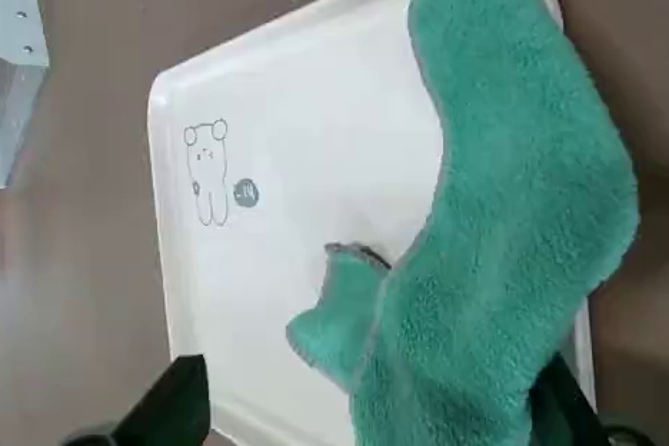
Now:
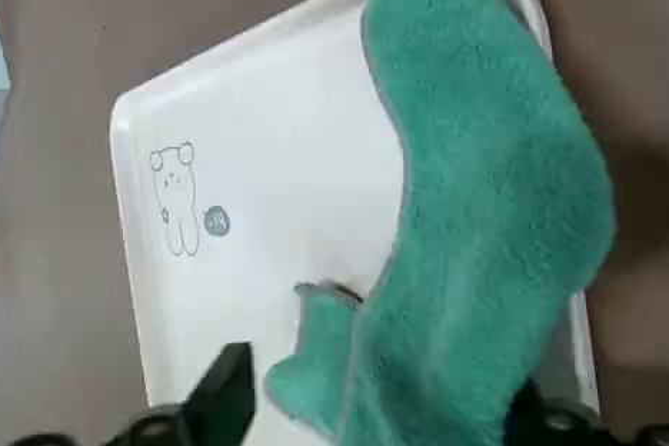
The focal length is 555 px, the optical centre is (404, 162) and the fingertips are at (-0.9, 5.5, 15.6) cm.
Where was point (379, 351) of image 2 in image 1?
[406, 313]
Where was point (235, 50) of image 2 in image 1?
[275, 32]
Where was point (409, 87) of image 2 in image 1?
[451, 77]
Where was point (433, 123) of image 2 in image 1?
[472, 112]
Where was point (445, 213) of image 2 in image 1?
[479, 195]
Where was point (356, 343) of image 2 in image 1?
[382, 303]
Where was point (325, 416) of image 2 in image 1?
[343, 366]
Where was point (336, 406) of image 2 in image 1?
[355, 358]
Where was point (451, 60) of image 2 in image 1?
[490, 56]
